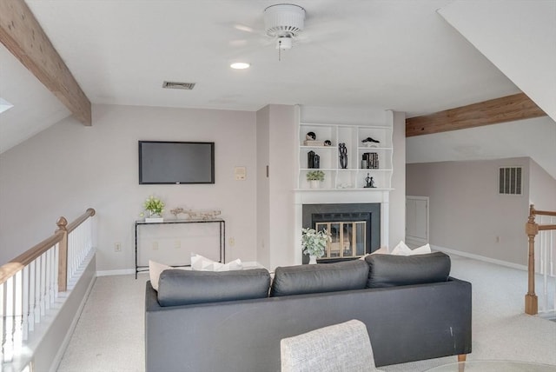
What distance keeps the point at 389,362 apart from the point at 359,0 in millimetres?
2263

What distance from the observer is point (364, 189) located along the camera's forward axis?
6.06 meters

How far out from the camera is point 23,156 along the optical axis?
5371mm

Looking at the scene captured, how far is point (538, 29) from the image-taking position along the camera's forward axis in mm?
2129

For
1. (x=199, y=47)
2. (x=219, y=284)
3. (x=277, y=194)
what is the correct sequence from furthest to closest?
(x=277, y=194) > (x=199, y=47) > (x=219, y=284)

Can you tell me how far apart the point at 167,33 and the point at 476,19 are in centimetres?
199

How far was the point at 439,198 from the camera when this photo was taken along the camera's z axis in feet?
25.1

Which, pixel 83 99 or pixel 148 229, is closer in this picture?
pixel 83 99

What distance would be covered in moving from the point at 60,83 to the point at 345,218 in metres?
3.99

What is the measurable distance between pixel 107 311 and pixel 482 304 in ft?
12.9

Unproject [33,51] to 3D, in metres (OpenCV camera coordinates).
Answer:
(-1.54, -0.85, 2.63)

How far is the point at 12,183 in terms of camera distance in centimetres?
536

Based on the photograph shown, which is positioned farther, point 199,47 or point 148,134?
point 148,134

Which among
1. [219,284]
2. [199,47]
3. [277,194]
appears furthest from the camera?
[277,194]

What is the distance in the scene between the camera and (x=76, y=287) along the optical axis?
3953 mm

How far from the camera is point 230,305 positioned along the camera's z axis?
241cm

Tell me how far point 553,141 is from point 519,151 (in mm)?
673

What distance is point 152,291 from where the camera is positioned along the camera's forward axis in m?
2.60

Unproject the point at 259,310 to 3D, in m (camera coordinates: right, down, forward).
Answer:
(-0.11, 0.73, 2.46)

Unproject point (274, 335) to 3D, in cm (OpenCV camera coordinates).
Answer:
(-2, 89, 249)

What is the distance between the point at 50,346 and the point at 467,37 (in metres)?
3.33

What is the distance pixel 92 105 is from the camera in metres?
5.62

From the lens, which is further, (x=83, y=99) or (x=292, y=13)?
(x=83, y=99)
